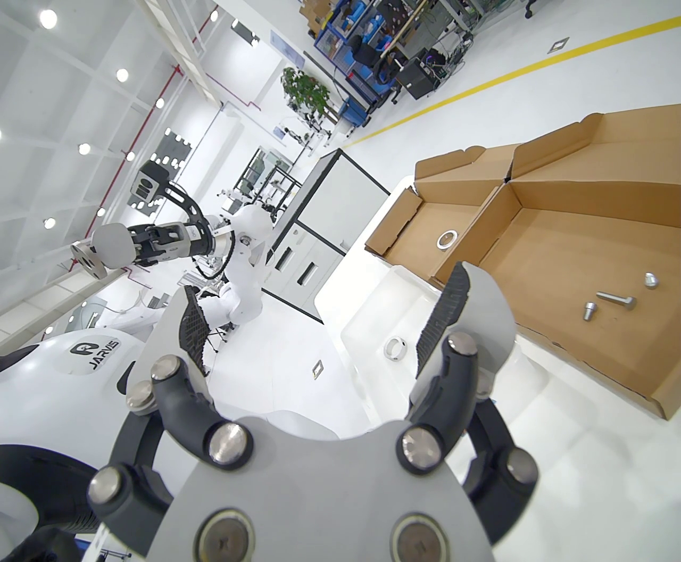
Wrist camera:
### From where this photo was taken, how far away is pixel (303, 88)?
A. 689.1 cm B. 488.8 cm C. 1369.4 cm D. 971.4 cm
B.

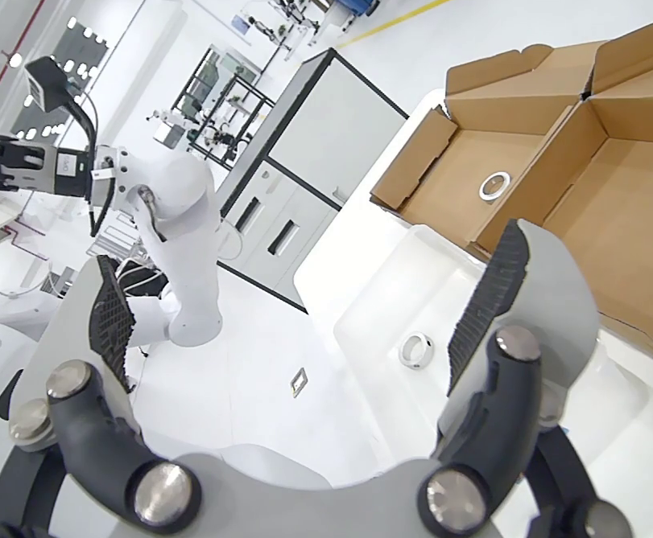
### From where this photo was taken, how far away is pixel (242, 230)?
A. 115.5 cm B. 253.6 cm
A.

